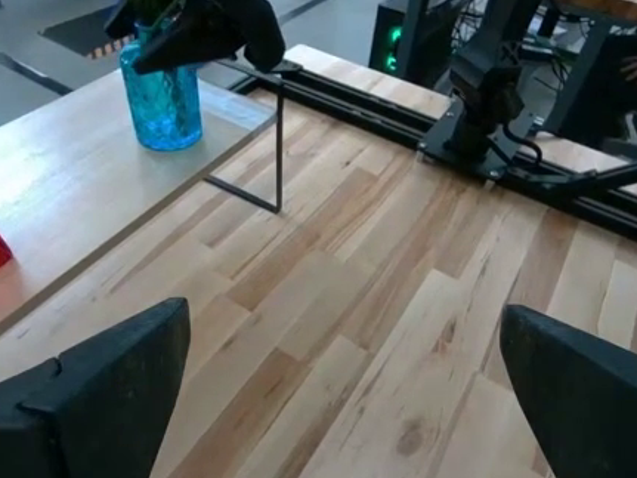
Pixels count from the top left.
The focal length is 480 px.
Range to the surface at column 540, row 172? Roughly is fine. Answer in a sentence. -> Relative to the camera, the surface at column 540, row 172 sits at a depth of 70 centimeters.
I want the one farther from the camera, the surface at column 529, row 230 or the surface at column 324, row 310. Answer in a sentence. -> Of the two, the surface at column 529, row 230 and the surface at column 324, row 310, the farther is the surface at column 529, row 230.
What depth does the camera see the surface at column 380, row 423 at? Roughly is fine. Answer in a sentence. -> The camera sees the surface at column 380, row 423 at a depth of 43 centimeters.
